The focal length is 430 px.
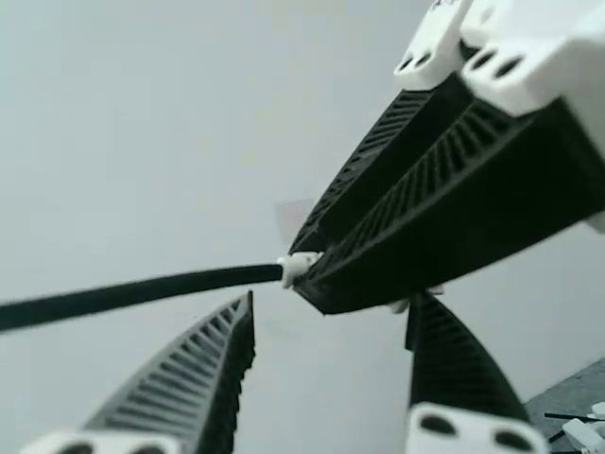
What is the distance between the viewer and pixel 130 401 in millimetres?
83

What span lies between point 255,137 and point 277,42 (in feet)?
0.484

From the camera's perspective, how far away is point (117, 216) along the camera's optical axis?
0.526 m

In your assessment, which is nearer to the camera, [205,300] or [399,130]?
[399,130]

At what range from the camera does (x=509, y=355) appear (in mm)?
638

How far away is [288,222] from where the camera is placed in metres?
0.576

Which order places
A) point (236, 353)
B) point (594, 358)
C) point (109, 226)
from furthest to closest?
point (594, 358) > point (109, 226) > point (236, 353)

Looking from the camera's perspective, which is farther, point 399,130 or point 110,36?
point 110,36

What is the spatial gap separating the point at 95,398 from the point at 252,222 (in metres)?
0.276

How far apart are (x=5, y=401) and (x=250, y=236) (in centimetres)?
32.8

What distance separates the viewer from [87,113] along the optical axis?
0.538 metres

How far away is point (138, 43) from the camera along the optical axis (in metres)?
0.564

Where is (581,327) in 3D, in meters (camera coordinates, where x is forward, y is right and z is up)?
(0.681, 0.448, -0.158)

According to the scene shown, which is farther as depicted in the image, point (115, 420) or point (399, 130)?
point (399, 130)

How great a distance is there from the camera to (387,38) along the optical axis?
66.9 cm

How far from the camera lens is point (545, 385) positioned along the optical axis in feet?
2.121

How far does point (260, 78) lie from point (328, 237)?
1.669 ft

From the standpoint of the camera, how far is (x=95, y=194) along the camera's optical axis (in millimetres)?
524

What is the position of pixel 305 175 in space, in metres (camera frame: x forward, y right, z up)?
(0.593, 0.007, 0.074)

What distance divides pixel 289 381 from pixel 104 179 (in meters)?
0.344

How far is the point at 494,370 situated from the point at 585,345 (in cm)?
73.2

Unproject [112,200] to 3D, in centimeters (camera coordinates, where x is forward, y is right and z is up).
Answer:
(52.8, -23.2, 3.5)

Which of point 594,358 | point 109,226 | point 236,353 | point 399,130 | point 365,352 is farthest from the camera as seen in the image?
point 594,358
